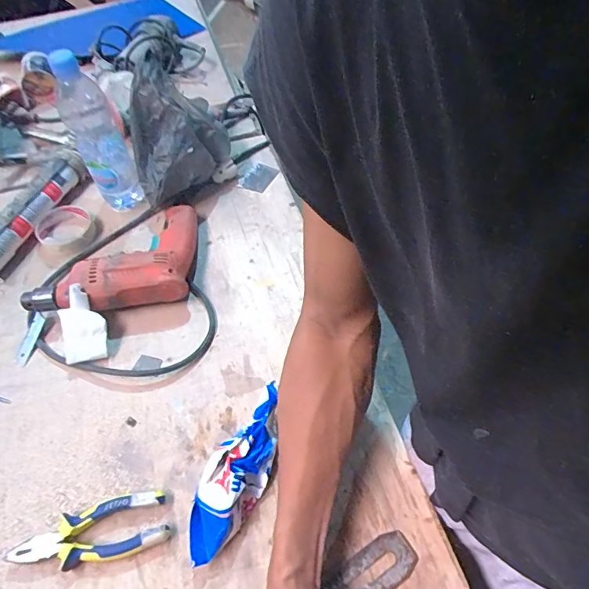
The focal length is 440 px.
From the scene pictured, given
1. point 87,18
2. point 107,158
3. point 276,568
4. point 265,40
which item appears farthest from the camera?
point 87,18

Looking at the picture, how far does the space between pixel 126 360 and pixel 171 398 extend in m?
0.08

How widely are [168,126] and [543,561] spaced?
2.192 ft

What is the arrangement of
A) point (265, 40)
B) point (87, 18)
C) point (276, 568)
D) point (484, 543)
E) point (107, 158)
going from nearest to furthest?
1. point (265, 40)
2. point (276, 568)
3. point (484, 543)
4. point (107, 158)
5. point (87, 18)

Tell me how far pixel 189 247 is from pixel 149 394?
0.700ft

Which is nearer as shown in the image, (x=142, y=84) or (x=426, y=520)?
(x=426, y=520)

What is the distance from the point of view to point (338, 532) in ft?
1.51

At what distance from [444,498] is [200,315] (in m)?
0.37

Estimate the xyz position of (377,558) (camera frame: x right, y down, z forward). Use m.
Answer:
(0.084, 0.266, 0.443)

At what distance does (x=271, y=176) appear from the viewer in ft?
2.47

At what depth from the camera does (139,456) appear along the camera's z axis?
0.50m

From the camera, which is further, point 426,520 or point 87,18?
point 87,18

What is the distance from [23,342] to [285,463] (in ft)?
1.30

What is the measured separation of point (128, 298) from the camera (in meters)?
0.58

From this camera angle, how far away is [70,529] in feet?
1.47

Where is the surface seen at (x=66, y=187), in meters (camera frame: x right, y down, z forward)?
(-0.363, -0.171, 0.703)

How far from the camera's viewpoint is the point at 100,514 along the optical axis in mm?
456

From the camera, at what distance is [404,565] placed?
0.44 metres

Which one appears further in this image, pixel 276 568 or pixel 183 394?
pixel 183 394

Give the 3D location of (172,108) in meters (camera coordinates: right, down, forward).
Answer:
(-0.176, -0.269, 0.638)

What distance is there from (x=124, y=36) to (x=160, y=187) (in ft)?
1.47

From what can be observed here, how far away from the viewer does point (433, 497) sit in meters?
0.43

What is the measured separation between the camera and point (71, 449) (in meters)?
0.51
